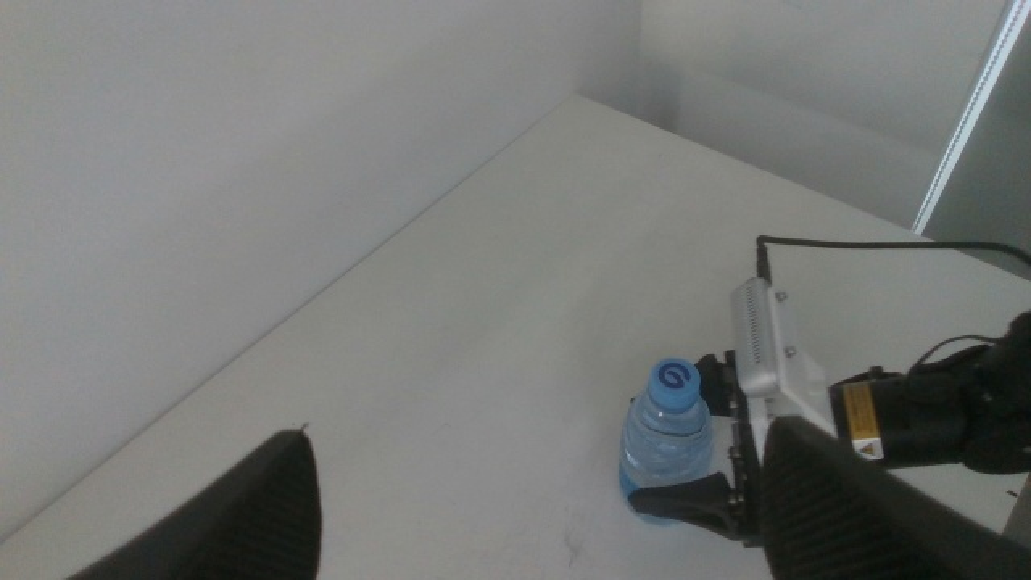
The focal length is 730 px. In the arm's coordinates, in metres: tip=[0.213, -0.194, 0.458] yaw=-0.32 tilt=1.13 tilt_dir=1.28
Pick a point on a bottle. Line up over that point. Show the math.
Bottle: pixel (667, 427)
Where the gripper would land: below the image
Error right in the image ≈ 0.071 m
Error up in the image ≈ 0.198 m
Image right, in the arm's axes = (cos(yaw), sin(yaw)) = (cos(-0.32), sin(-0.32)) = (0.949, -0.315)
Image up, in the arm's axes = (-sin(yaw), cos(yaw)) = (0.315, 0.949)
Move = error right × image right + error up × image up = 0.071 × (0.949, -0.315) + 0.198 × (0.315, 0.949) = (0.130, 0.166) m
New position = tip + move = (0.213, -0.194) + (0.130, 0.166) = (0.343, -0.028) m
Distance to move = √(0.130² + 0.166²) = 0.211 m
Lined up to begin with (within 0.02 m)? 0.211 ≥ 0.02, so no
